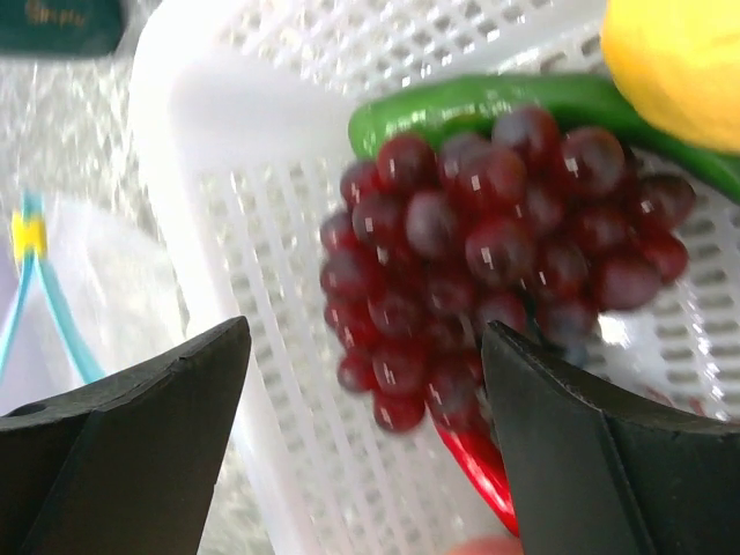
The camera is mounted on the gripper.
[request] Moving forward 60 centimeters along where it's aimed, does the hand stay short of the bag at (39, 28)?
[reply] Nope.
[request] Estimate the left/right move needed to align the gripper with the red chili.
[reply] Right: 4.9 centimeters.
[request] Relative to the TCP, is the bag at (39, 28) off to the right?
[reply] Nope.
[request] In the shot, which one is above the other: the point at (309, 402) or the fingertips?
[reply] The fingertips.
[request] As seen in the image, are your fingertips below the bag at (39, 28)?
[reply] Yep.
